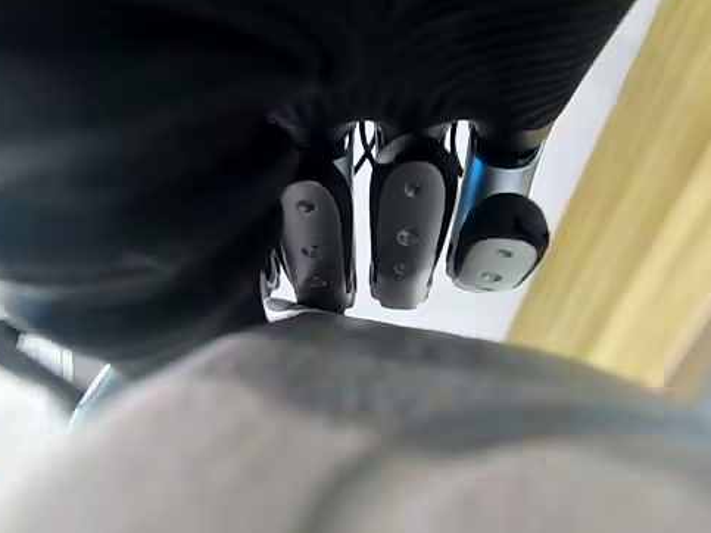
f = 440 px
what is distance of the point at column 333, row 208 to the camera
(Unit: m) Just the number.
0.100
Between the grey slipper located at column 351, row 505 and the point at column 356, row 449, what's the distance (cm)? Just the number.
1.0
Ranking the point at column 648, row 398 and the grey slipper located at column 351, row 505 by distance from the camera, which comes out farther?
point at column 648, row 398
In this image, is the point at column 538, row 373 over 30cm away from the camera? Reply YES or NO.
NO.
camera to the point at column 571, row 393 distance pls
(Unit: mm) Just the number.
101
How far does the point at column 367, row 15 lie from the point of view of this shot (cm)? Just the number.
5.4
